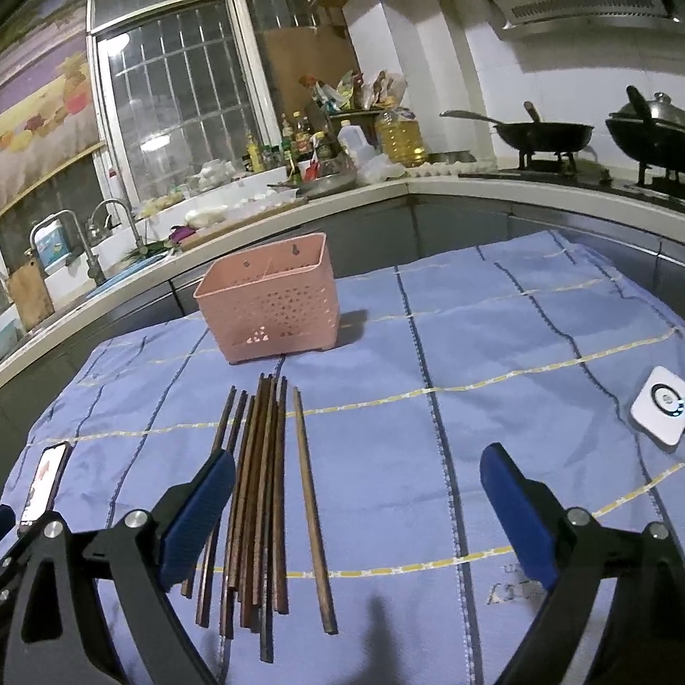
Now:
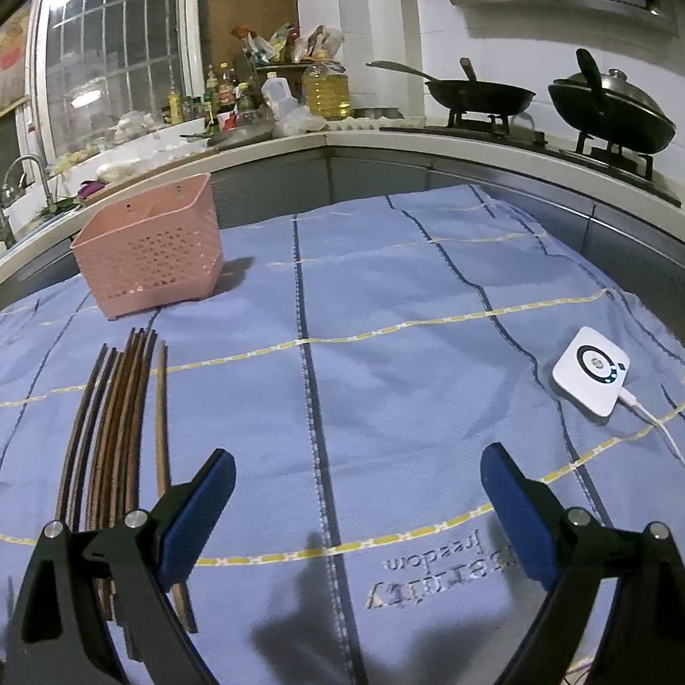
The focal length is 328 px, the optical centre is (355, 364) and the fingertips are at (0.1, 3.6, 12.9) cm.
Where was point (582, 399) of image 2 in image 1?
[654, 432]
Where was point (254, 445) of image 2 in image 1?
[392, 477]
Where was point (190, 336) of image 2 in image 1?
[319, 382]
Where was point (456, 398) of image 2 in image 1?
[556, 436]
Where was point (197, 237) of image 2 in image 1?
[323, 294]
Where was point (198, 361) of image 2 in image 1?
[333, 406]
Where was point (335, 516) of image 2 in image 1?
[464, 532]
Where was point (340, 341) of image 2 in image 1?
[460, 389]
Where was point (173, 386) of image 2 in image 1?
[311, 427]
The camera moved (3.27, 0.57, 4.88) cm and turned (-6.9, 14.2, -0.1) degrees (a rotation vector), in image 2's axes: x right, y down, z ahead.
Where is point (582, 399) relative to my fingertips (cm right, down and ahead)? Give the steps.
Same point in image 1: (654, 432)
Lens distortion: too large to triangulate
Estimated depth ≈ 19.1 cm
Right of the camera ≈ 16.0 cm
Down from the camera ≈ 2.5 cm
Offset = (right, down, depth) - fingertips = (16.0, 2.5, 19.1) - (0.1, 3.6, 12.9) = (15.9, -1.1, 6.2) cm
Would the fingertips close on that exact spot? no
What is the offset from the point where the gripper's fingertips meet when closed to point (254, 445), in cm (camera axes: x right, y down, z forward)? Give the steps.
Same point in image 1: (392, 477)
Lens distortion: too large to triangulate
Estimated depth ≈ 19.3 cm
Right of the camera ≈ -6.3 cm
Down from the camera ≈ 5.1 cm
Offset = (right, down, depth) - fingertips = (-6.3, 5.1, 19.3) - (0.1, 3.6, 12.9) = (-6.4, 1.5, 6.4) cm
Would the fingertips close on that exact spot? no
